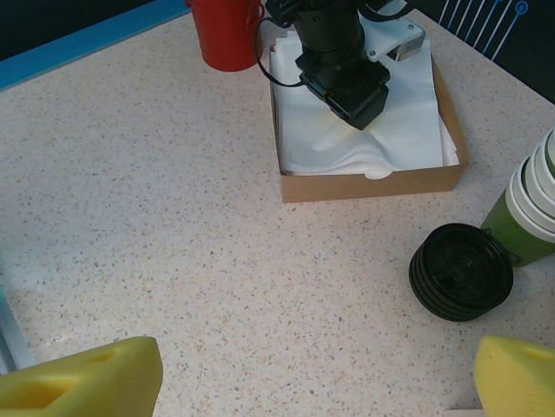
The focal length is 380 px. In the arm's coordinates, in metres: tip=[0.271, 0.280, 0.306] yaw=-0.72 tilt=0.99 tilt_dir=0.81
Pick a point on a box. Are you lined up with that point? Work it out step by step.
Box: pixel (434, 180)
Spot straight below the gripper: (298, 414)
Gap right in the picture ≈ 0.152 m
Gap up in the picture ≈ 0.239 m
Picture right, in the arm's axes = (cos(yaw), sin(yaw)) = (cos(-0.72), sin(-0.72)) = (0.752, -0.659)
Picture up, in the arm's axes = (-sin(yaw), cos(yaw)) = (0.659, 0.752)
Move = gap right * picture right + gap up * picture up = 0.152 * (0.752, -0.659) + 0.239 * (0.659, 0.752) = (0.272, 0.080) m
Target = tip + move = (0.271, 0.280) + (0.272, 0.080) = (0.543, 0.360) m
Distance to move = sqrt(0.272^2 + 0.080^2) = 0.284 m
Lined up (within 0.02 m)? 0.284 >= 0.02, so no
